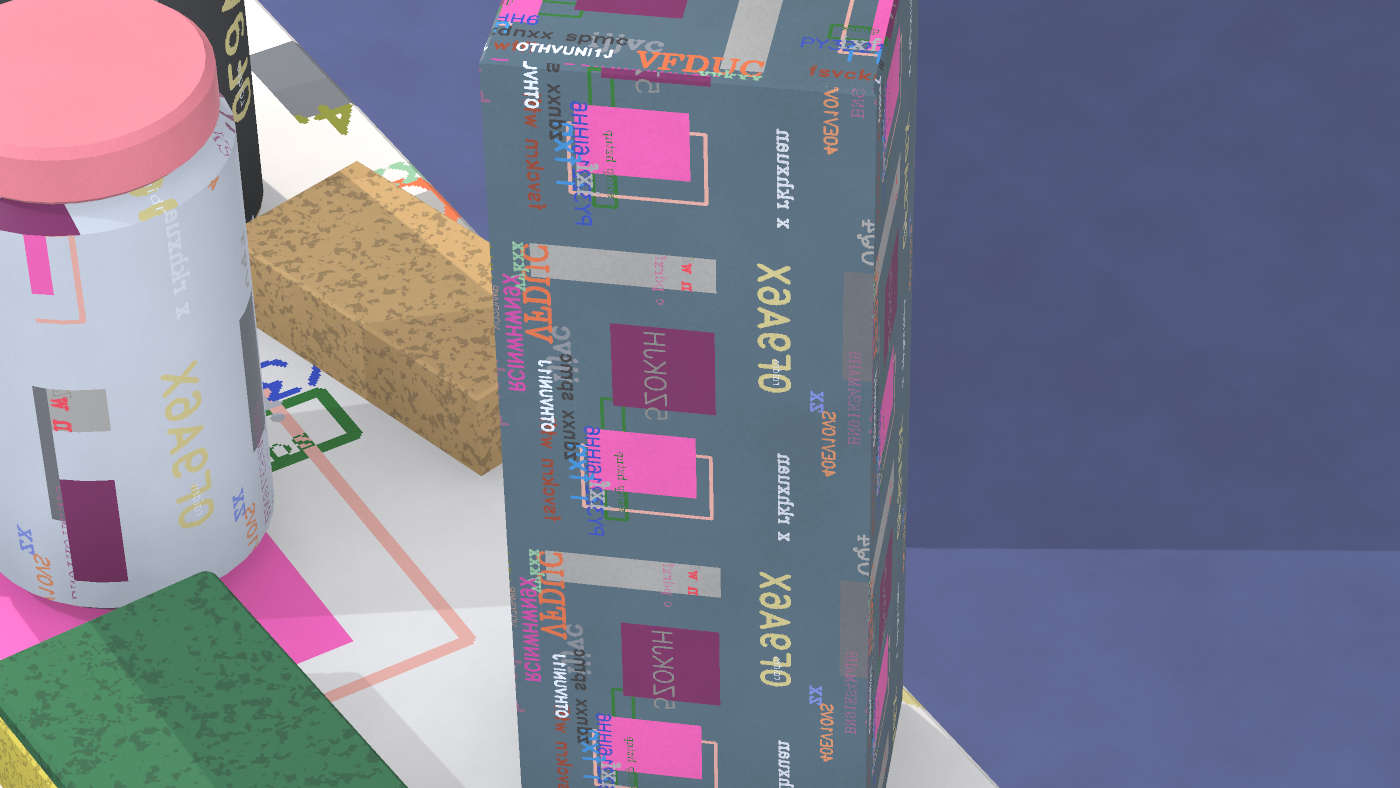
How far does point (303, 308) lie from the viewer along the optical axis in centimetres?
102.0

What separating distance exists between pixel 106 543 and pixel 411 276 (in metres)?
0.12

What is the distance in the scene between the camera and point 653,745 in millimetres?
864

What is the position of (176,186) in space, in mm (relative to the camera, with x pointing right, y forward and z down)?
(-114, 894, -45)

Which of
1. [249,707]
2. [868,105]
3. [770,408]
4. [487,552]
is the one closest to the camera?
[868,105]

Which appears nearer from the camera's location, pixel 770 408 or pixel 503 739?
pixel 770 408

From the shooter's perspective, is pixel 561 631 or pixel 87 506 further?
pixel 87 506

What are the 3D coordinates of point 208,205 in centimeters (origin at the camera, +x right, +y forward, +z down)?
(-10.8, 90.2, -4.1)

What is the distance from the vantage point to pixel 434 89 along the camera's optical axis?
2327 mm

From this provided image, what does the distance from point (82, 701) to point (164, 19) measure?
0.15 m

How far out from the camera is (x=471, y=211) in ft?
7.34

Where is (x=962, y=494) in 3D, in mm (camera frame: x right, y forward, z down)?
(131, 2049, 50)

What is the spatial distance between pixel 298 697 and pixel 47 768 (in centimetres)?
5.6

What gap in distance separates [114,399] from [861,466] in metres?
0.20

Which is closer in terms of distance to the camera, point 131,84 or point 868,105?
point 868,105

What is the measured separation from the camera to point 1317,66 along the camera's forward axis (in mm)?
2332

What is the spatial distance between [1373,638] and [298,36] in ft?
2.49

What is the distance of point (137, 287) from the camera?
89.8cm

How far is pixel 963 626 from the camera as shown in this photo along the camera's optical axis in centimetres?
197.4

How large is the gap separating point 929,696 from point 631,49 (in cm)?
120.0

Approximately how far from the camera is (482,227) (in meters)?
2.23

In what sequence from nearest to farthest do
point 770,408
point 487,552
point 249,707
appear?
point 770,408 → point 249,707 → point 487,552

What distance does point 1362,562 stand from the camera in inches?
78.96
